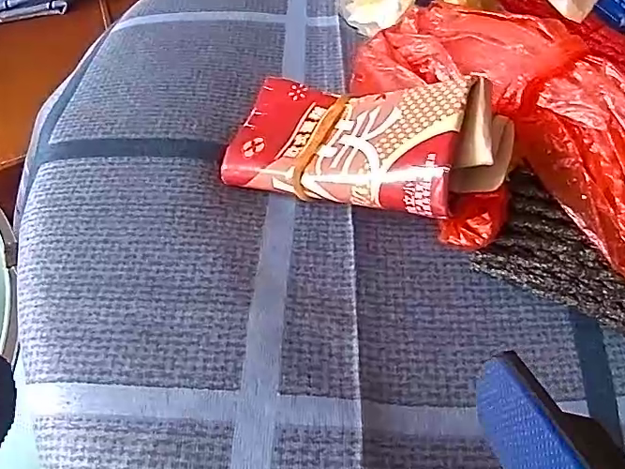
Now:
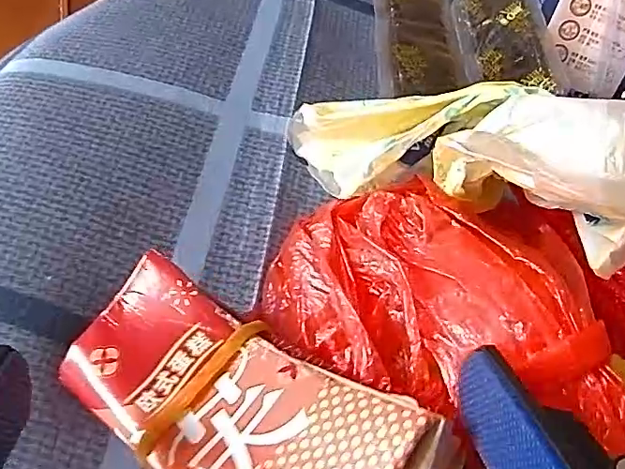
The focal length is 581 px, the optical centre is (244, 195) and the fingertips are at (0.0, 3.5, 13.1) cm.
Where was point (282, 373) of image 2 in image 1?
[377, 100]
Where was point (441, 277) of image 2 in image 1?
[463, 39]
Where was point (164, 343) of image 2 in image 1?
[293, 120]
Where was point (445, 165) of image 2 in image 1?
out of view
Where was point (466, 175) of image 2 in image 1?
out of view
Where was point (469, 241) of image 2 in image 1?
[475, 17]
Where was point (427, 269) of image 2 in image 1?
[453, 39]
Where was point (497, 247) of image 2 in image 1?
[493, 16]
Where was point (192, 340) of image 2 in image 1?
[312, 112]
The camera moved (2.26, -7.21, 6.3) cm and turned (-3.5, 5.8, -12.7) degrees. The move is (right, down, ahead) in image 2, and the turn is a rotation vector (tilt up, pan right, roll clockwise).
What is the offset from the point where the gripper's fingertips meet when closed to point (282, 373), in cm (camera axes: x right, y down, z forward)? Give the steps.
Match in image 1: (377, 100)
Lens distortion: small
With the camera's turn undone = (377, 100) rotated by (3.5, -5.8, 12.7) degrees = (339, 91)
Disparity in y = 91 - 373 = -282 px
Pixels from centre = 91 - 195 = -104 px
Depth = (focal length * move down - pixels from centre * move ahead) / disparity = (581 * (-7.21) - (-104) * 6.3) / (-282) = (-4189.01 - (-655.2)) / (-282) = -3533.81 / (-282) = 12.5 cm
Right of the camera = (x - centre x) * depth / focal length = (282 - 244) * 12.5 / 581 = 0.8 cm
Down from the camera = (y - centre y) * depth / focal length = (373 - 195) * 12.5 / 581 = 3.8 cm
Offset = (right, down, depth) - fingertips = (0.8, 3.8, 12.5) - (0.0, 3.5, 13.1) = (0.8, 0.3, -0.6) cm
Is that point where the fingertips would close? yes
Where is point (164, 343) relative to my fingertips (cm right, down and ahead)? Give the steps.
Match in image 1: (293, 120)
Lens distortion: small
With the camera's turn undone = (293, 120) rotated by (3.5, -5.8, 12.7) degrees = (254, 91)
Disparity in y = 91 - 343 = -252 px
Pixels from centre = 91 - 195 = -104 px
Depth = (focal length * move down - pixels from centre * move ahead) / disparity = (581 * (-7.21) - (-104) * 6.3) / (-252) = (-4189.01 - (-655.2)) / (-252) = -3533.81 / (-252) = 14.0 cm
Right of the camera ~ -2.0 cm
Down from the camera ~ 3.7 cm
Offset = (right, down, depth) - fingertips = (-2.0, 3.7, 14.0) - (0.0, 3.5, 13.1) = (-2.0, 0.2, 0.9) cm
Is that point where the fingertips would close? maybe
